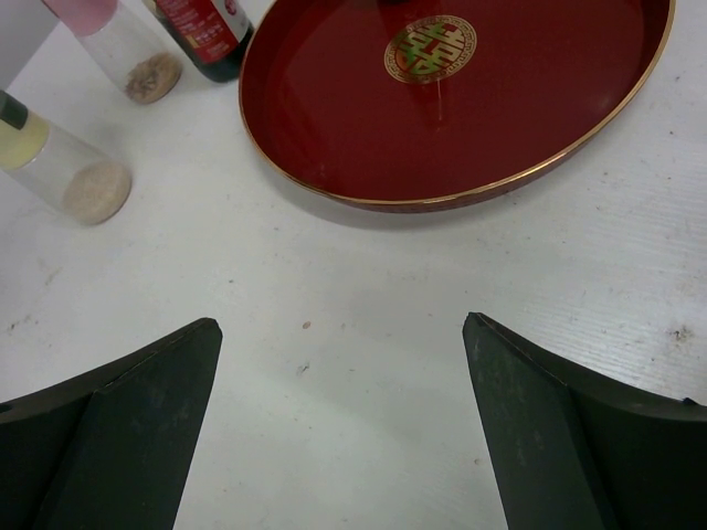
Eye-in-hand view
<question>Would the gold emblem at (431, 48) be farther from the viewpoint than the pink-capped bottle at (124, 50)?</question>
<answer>no</answer>
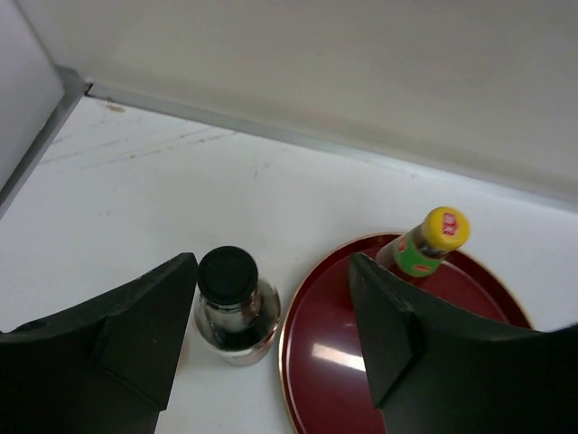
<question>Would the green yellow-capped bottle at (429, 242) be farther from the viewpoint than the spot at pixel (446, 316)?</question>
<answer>yes</answer>
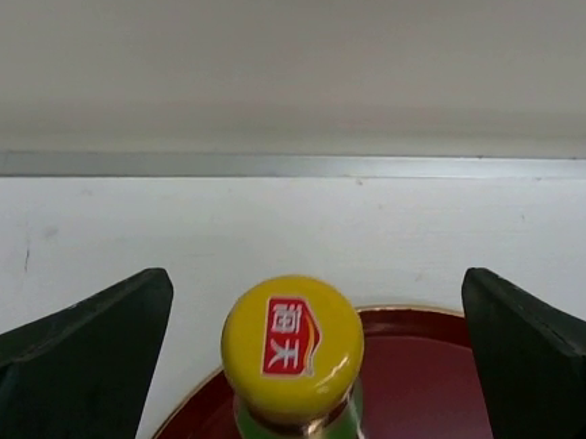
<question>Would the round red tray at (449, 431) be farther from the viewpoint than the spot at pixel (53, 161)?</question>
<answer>no</answer>
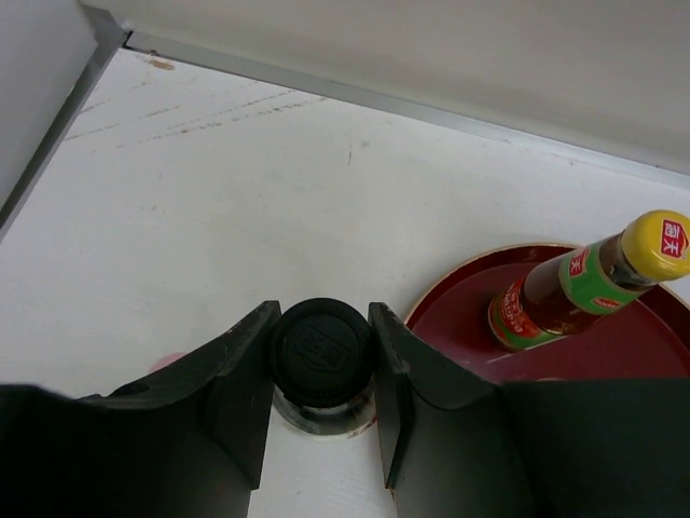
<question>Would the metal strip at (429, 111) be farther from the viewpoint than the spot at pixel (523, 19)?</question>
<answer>yes</answer>
